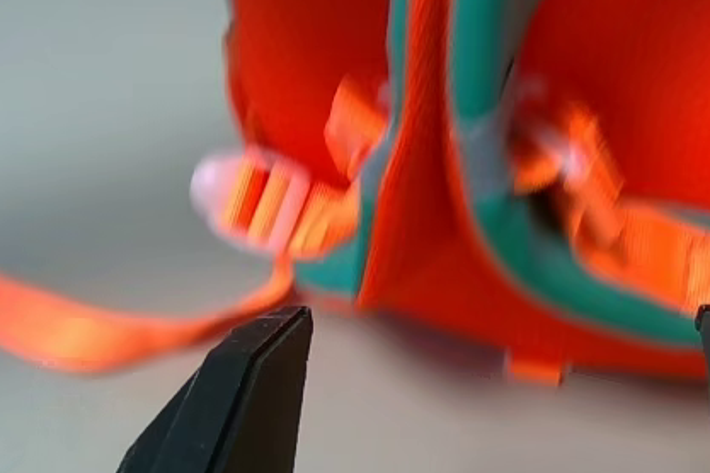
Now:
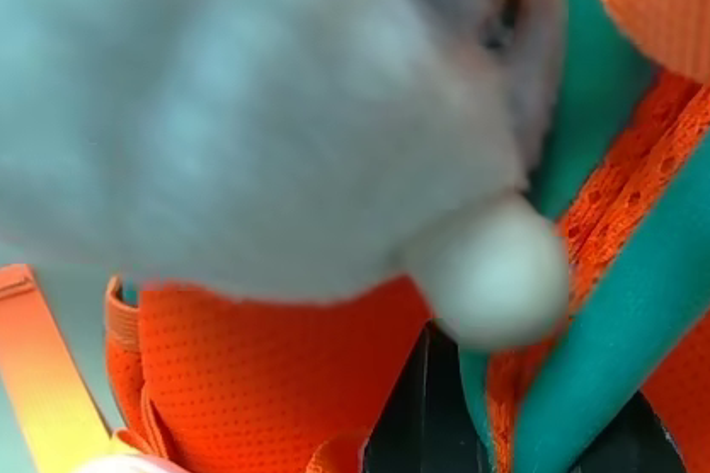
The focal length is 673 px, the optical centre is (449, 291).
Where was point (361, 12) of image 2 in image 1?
out of view
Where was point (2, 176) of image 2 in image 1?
out of view
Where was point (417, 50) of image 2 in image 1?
out of view
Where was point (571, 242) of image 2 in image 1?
out of view
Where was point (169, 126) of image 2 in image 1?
out of view
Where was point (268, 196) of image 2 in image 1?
out of view
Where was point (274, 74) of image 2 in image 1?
out of view
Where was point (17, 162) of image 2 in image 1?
out of view
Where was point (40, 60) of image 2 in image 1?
out of view
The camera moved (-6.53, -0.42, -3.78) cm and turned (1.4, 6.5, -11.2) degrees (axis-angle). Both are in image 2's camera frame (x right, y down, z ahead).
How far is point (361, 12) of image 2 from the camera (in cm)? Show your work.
In image 1: out of view, so can't triangulate
Estimated depth: about 6.0 cm
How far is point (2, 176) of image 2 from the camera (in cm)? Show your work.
In image 1: out of view, so can't triangulate
Estimated depth: about 6.3 cm
